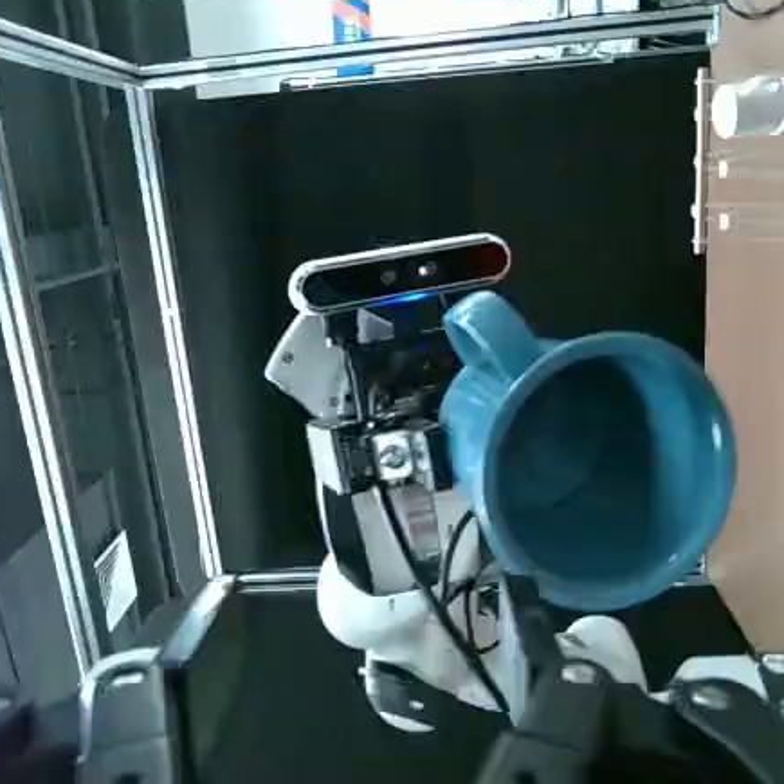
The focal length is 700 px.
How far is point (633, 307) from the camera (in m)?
1.463
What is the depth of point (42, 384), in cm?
100.1
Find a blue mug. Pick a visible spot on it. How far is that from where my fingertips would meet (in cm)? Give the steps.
Where the fingertips would meet: at (373, 599), depth ≈ 15.6 cm
Blue mug: at (592, 442), depth ≈ 25.2 cm
Ahead = object depth − fingertip depth = 25.2 − 15.6 = 9.6 cm
Right of the fingertips ≈ 7.4 cm
Down from the fingertips ≈ -2.3 cm
Distance = √(ahead² + right² + down²) = √(9.6² + 7.4² + (-2.3)²) = 12.3 cm
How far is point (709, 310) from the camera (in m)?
1.446
